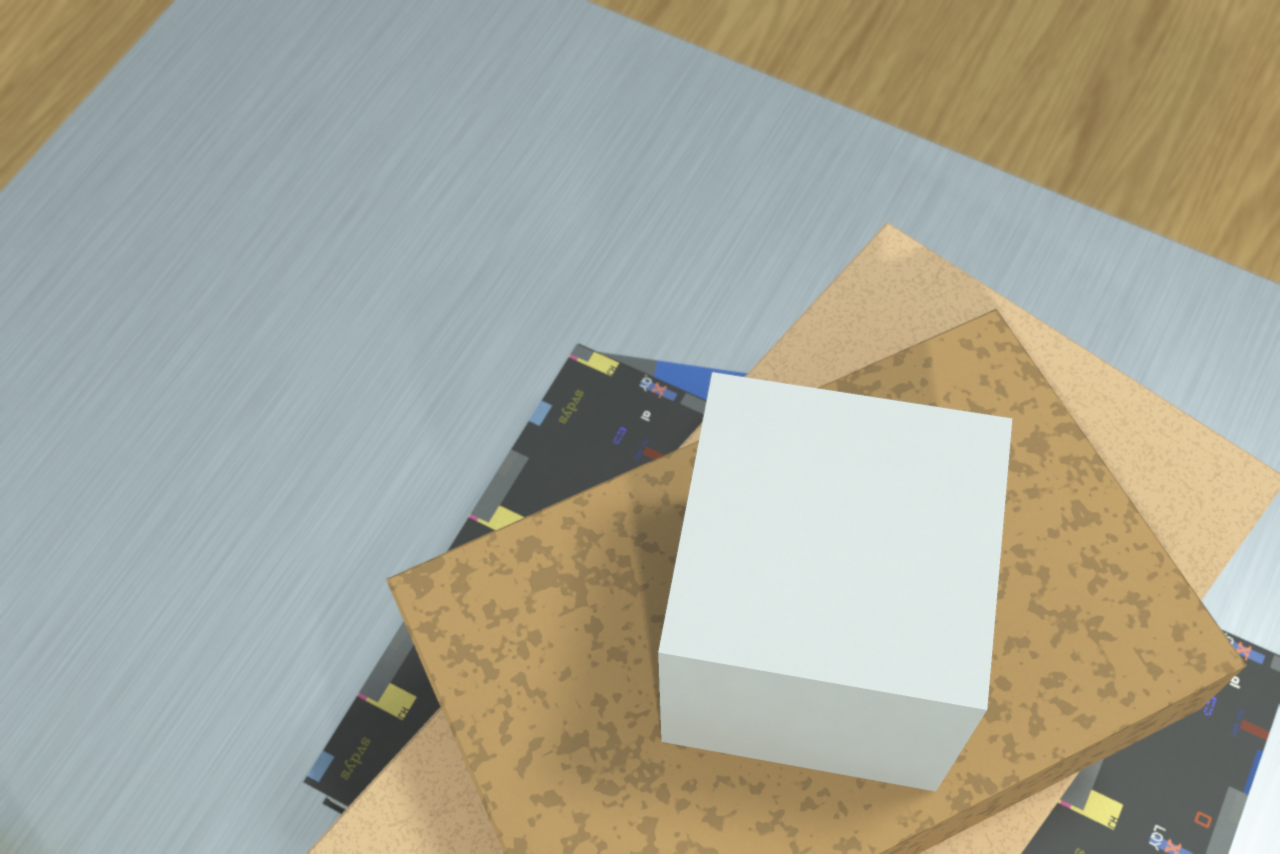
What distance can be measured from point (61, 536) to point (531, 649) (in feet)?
0.652

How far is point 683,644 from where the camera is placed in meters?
0.240

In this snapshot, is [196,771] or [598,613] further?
[196,771]

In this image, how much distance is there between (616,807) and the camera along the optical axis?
11.05 inches

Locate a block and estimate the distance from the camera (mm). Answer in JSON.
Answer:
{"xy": [835, 582], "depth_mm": 245}

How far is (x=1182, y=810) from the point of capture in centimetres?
35.3

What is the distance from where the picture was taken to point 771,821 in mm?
279

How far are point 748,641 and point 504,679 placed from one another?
0.070 m

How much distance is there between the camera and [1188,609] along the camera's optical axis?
296mm

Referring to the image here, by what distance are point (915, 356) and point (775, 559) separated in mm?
94

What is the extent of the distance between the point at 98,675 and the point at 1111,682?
0.885 feet

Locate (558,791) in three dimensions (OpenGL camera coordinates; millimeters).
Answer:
(-15, -69, -282)

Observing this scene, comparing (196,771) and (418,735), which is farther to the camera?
(196,771)

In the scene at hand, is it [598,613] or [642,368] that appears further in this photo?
[642,368]

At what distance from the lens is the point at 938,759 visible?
0.262 m

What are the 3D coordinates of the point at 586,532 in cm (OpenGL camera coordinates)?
(-1.1, -2.2, -30.7)

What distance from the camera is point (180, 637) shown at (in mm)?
416

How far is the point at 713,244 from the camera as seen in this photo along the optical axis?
472 mm
